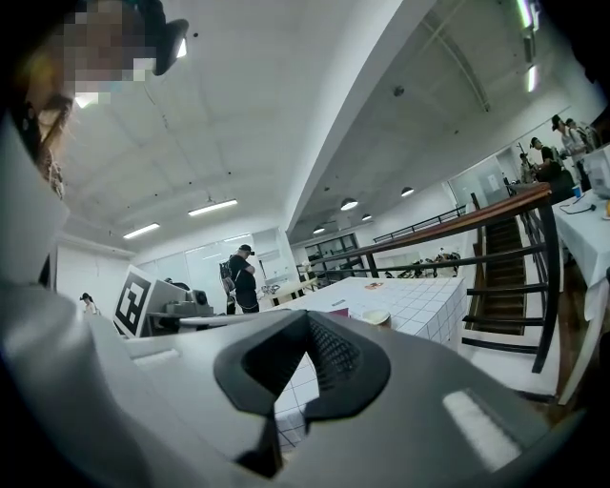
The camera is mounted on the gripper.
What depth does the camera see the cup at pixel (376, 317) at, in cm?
The camera is 40.1 centimeters from the cup at pixel (376, 317).
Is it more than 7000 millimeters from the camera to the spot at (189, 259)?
nope
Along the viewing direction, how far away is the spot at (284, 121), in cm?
218.2 centimeters, roughly.
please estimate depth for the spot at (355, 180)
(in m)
The spot at (355, 180) sits about 4.916 meters away.
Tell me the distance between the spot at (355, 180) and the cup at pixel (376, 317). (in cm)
Straight line: 538.0 centimeters.
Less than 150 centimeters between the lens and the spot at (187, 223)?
nope
